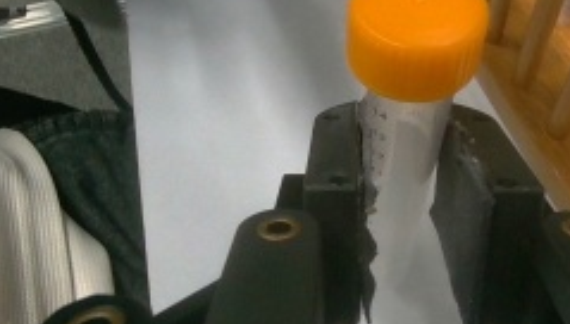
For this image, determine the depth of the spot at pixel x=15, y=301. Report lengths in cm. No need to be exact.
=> around 25 cm
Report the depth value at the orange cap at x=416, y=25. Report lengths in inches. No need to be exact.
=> around 2 in
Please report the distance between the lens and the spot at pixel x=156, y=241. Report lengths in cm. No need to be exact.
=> around 23 cm
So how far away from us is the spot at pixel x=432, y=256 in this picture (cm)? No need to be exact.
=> around 20 cm
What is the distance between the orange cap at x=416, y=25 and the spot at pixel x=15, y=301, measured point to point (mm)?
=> around 243 mm
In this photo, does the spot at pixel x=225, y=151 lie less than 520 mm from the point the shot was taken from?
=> yes
